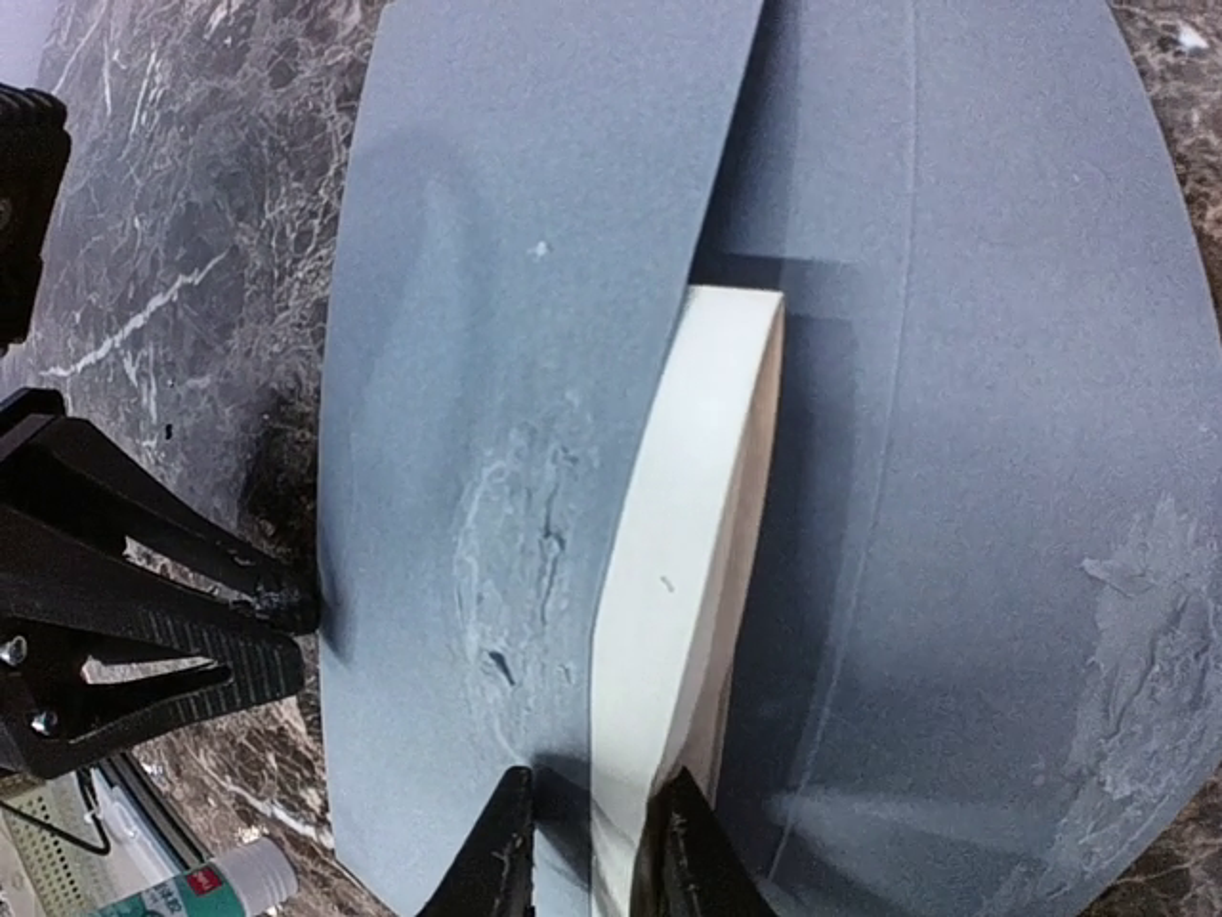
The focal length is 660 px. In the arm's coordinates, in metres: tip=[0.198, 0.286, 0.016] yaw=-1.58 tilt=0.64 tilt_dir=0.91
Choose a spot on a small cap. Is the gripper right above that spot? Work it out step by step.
Small cap: at (260, 874)
Where the gripper would land: (595, 792)
Offset right in the picture ≈ -0.125 m
Offset up in the picture ≈ -0.085 m
Picture right, in the arm's axes = (cos(yaw), sin(yaw)) = (cos(-1.58), sin(-1.58)) = (-0.009, -1.000)
Picture up, in the arm's axes = (-sin(yaw), cos(yaw)) = (1.000, -0.009)
Move = offset right · picture right + offset up · picture up = -0.125 · (-0.009, -1.000) + (-0.085) · (1.000, -0.009) = (-0.084, 0.126) m
Target = tip + move = (0.198, 0.286) + (-0.084, 0.126) = (0.114, 0.412) m
Length of the move = √((-0.084)² + 0.126²) = 0.151 m
Lined up (within 0.02 m)? 0.151 ≥ 0.02, so no
